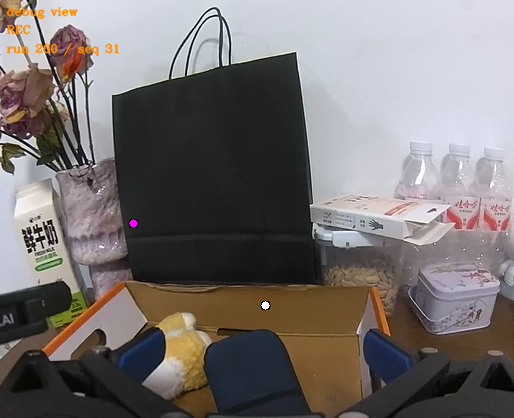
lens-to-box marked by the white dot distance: 34.4 cm
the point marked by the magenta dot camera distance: 39.1 cm
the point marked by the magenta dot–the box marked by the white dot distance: 20.6 cm
